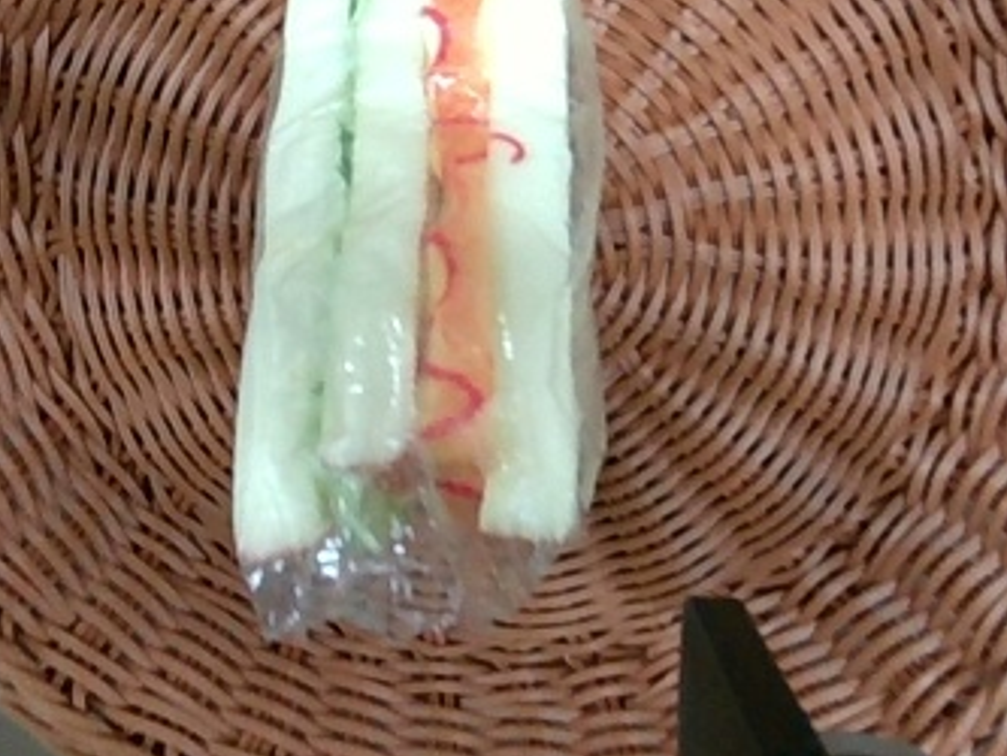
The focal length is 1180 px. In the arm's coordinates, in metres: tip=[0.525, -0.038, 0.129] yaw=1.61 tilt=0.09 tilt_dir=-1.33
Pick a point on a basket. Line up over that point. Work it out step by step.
Basket: pixel (908, 104)
Where the gripper would land: (344, 614)
Offset right in the image ≈ 0.109 m
Offset up in the image ≈ 0.062 m
Image right, in the arm's axes = (cos(yaw), sin(yaw)) = (cos(1.61), sin(1.61)) = (-0.039, 0.999)
Image up, in the arm's axes = (-sin(yaw), cos(yaw)) = (-0.999, -0.039)
Move = offset right · image right + offset up · image up = 0.109 · (-0.039, 0.999) + 0.062 · (-0.999, -0.039) = (-0.066, 0.106) m
New position = tip + move = (0.525, -0.038) + (-0.066, 0.106) = (0.459, 0.068) m
Length of the move = √((-0.066)² + 0.106²) = 0.125 m
Lined up to begin with (within 0.02 m)? 0.125 ≥ 0.02, so no
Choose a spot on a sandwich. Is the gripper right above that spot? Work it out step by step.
Sandwich: pixel (424, 210)
Where the gripper would land: (344, 614)
Offset right in the image ≈ 0.010 m
Offset up in the image ≈ 0.054 m
Image right, in the arm's axes = (cos(yaw), sin(yaw)) = (cos(1.61), sin(1.61)) = (-0.039, 0.999)
Image up, in the arm's axes = (-sin(yaw), cos(yaw)) = (-0.999, -0.039)
Move = offset right · image right + offset up · image up = 0.010 · (-0.039, 0.999) + 0.054 · (-0.999, -0.039) = (-0.054, 0.008) m
New position = tip + move = (0.525, -0.038) + (-0.054, 0.008) = (0.471, -0.030) m
Length of the move = √((-0.054)² + 0.008²) = 0.055 m
Lined up (within 0.02 m)? 0.055 ≥ 0.02, so no
